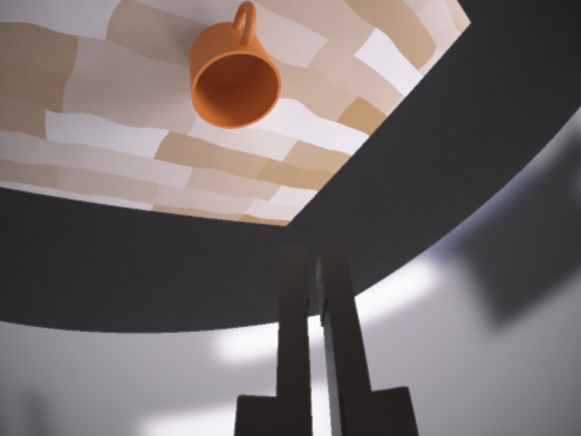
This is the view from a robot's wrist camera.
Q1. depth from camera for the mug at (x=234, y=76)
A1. Maybe 0.307 m.

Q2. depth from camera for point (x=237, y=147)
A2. Maybe 0.412 m.

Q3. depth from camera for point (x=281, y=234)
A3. Maybe 2.264 m.

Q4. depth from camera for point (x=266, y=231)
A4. Maybe 2.142 m.

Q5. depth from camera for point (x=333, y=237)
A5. Maybe 2.622 m.

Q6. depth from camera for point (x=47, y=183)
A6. Maybe 0.328 m.

